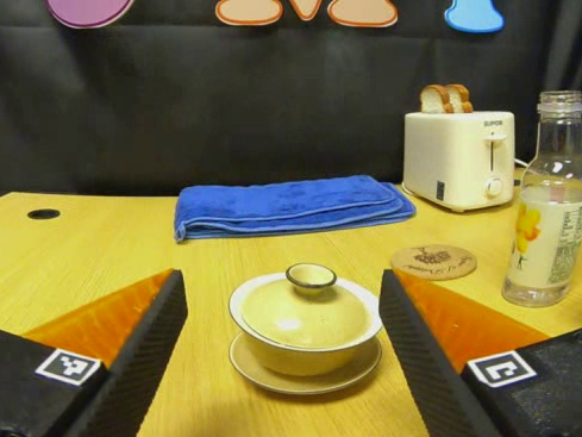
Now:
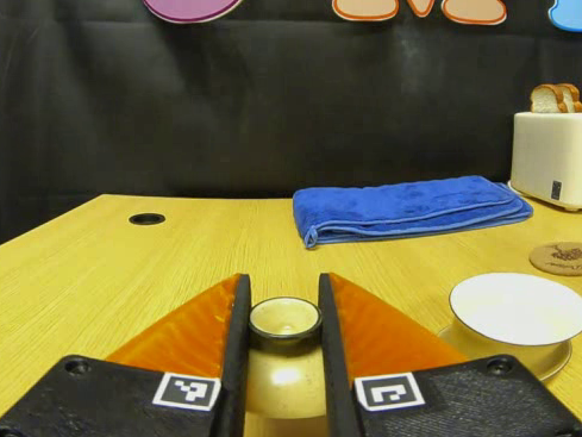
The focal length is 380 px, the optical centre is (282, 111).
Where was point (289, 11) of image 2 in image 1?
[180, 16]
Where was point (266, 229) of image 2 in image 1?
[147, 224]
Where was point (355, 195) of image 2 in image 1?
[236, 193]
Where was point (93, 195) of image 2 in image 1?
[3, 192]
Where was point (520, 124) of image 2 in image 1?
[410, 124]
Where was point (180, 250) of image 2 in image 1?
[63, 242]
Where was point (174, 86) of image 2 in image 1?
[72, 89]
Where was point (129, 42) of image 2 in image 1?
[35, 46]
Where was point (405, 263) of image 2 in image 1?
[265, 260]
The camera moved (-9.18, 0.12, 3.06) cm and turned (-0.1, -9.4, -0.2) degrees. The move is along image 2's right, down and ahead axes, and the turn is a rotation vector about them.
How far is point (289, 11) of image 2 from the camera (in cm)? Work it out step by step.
Same point in image 1: (180, 16)
Lens distortion: too large to triangulate
Estimated depth ≈ 63.5 cm
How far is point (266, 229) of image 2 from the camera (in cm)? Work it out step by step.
Same point in image 1: (147, 224)
Lens distortion: too large to triangulate
Estimated depth ≈ 51.5 cm
